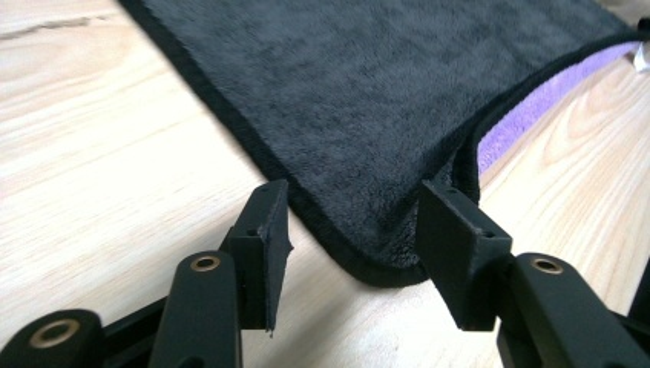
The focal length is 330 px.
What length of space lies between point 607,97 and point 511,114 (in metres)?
0.11

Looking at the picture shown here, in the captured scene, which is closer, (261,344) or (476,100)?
(261,344)

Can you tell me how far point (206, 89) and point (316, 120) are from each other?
0.05m

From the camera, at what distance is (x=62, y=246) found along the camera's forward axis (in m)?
0.11

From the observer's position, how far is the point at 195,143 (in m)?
0.14

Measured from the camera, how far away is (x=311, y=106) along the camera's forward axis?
6.63 inches

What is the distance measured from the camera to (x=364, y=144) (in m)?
0.17

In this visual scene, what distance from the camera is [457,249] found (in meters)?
0.08

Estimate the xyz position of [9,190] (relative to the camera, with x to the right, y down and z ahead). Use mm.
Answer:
(-108, 2, 113)

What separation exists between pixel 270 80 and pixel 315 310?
0.372 ft

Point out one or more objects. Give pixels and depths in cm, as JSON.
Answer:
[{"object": "towel", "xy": [384, 92], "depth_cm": 18.7}]

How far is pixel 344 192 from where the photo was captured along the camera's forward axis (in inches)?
5.83

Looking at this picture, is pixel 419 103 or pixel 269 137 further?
pixel 419 103

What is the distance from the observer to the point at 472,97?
20.5 cm

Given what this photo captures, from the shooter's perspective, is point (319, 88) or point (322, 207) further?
point (319, 88)

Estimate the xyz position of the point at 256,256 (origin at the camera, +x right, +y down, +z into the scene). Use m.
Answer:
(-0.014, 0.015, 0.070)

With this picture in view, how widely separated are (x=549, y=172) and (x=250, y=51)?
0.18 meters

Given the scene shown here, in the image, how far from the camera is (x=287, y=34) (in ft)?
0.62
